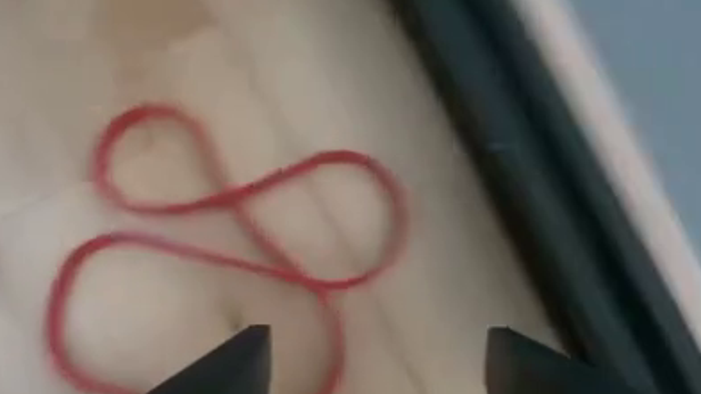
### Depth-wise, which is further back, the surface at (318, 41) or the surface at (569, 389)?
The surface at (318, 41).

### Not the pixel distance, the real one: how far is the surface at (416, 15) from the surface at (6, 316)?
Approximately 11.3 cm.

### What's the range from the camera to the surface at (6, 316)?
Approximately 12.0 cm.

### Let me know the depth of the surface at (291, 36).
Approximately 13.6 cm.

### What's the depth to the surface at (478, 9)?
Approximately 12.0 cm.

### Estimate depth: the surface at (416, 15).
Approximately 13.8 cm.

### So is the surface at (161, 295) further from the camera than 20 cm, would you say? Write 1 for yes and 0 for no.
0

